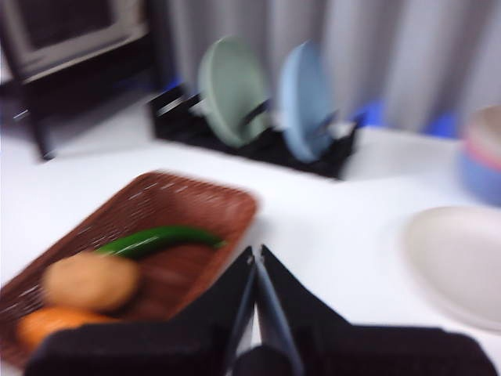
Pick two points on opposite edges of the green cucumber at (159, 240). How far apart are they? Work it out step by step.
Real span ≈ 14.3 cm
Opposite edges: (94, 250), (212, 233)
Apparent span = √((212 − 94)² + (250 − 233)²) = 119 px
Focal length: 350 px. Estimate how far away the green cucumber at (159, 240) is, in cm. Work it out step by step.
Depth = focal length × real span / apparent span = 350 × 14.3 / 119 = 42.1 cm
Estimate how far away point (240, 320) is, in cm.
9.2
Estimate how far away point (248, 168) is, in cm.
65.7
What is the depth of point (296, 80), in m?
0.586
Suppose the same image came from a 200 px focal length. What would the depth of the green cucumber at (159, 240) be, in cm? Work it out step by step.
Depth = focal length × real span / apparent span = 200 × 14.3 / 119 = 24.0 cm
